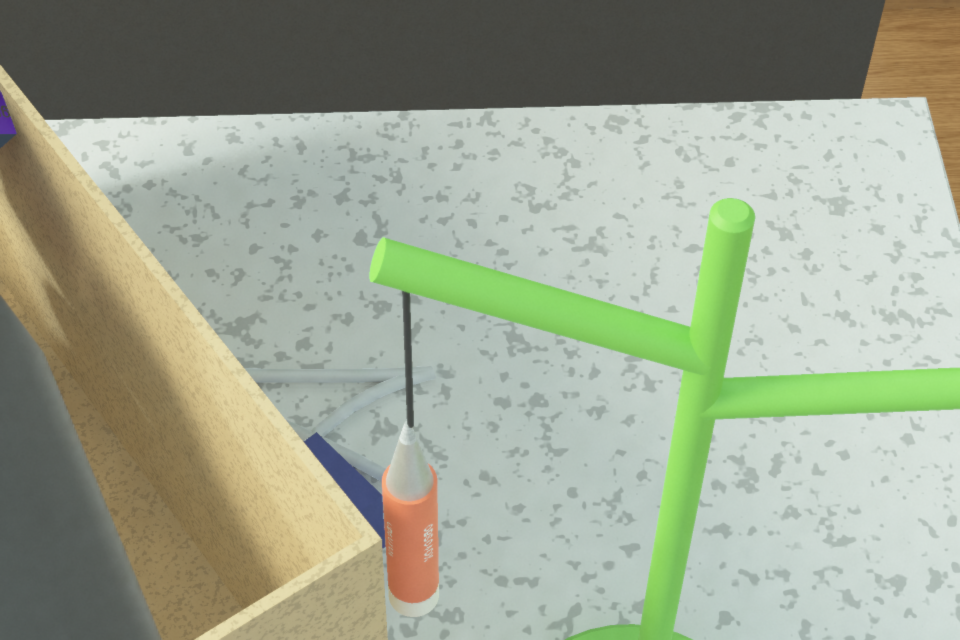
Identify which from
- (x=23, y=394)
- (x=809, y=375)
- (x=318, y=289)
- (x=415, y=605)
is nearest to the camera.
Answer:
(x=23, y=394)

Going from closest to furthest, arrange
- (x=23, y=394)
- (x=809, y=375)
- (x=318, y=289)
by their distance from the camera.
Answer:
(x=23, y=394) < (x=809, y=375) < (x=318, y=289)

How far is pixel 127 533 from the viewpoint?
2.824 feet

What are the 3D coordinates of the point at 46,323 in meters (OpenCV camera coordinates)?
(-0.212, 0.002, 0.904)

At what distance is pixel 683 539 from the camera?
644mm

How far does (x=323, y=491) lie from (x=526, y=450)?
281 mm

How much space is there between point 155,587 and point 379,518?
0.353ft

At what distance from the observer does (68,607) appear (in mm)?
240

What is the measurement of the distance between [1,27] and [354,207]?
1.001 feet

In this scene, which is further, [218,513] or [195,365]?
[218,513]

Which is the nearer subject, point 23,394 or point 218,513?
point 23,394

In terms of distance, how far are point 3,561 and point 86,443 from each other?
0.668 meters

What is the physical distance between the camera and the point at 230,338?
3.064 feet

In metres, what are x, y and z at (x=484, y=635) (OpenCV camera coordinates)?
(0.002, 0.142, 0.834)

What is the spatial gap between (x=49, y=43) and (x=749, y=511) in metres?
0.556

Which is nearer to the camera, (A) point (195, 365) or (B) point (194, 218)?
(A) point (195, 365)

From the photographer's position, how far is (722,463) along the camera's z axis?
0.892 metres

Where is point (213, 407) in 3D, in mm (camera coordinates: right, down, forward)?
(-101, 33, 698)

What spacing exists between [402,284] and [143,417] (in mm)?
314

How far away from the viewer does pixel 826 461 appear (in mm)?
893

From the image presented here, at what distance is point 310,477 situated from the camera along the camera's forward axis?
2.067 feet

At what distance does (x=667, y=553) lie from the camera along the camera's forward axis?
651mm

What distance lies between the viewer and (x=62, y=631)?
23.6cm
